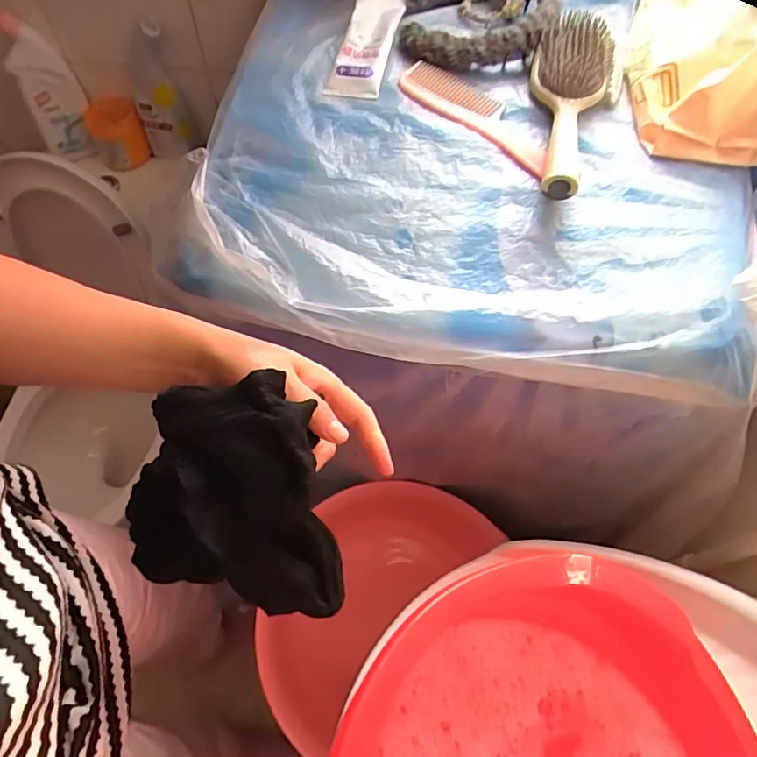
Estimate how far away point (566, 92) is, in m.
0.476
